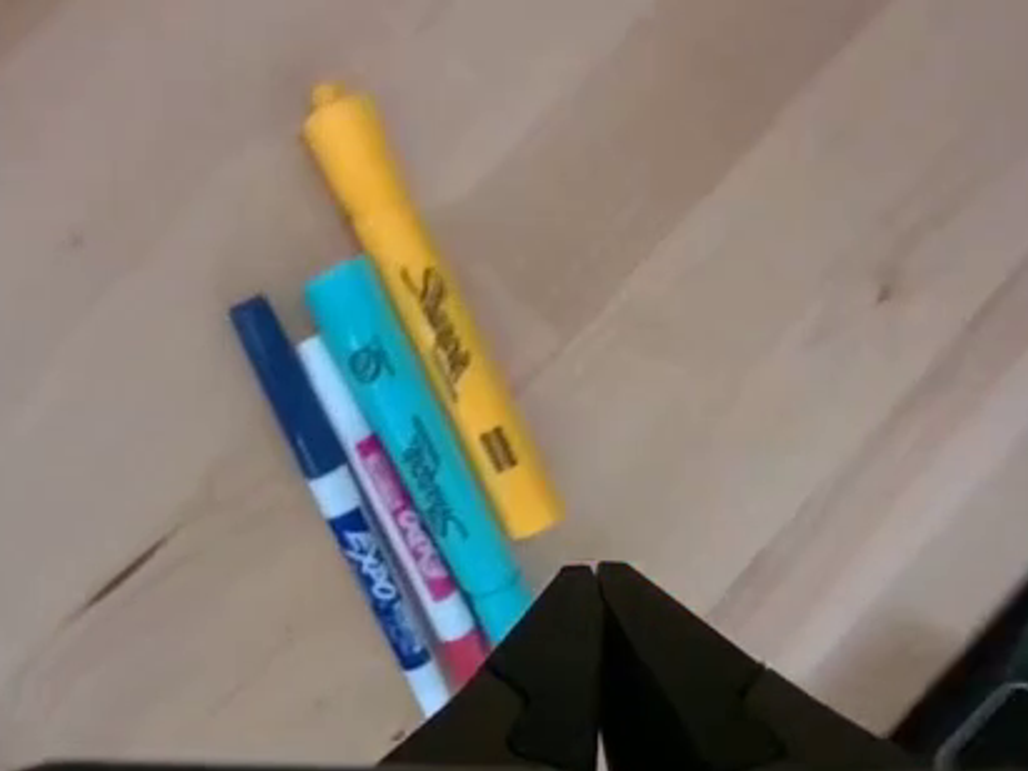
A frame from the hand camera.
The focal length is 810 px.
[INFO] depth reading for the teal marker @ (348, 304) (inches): 8
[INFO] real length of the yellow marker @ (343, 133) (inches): 5
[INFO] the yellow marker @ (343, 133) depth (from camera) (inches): 7
